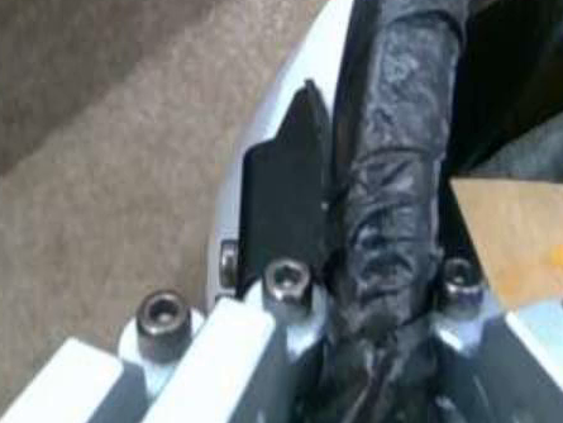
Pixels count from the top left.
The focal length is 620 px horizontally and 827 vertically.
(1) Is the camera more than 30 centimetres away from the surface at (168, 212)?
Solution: yes
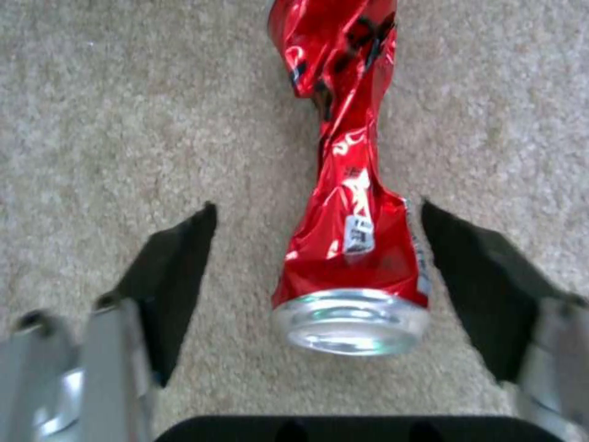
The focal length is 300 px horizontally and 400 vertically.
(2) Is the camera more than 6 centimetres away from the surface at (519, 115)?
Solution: yes
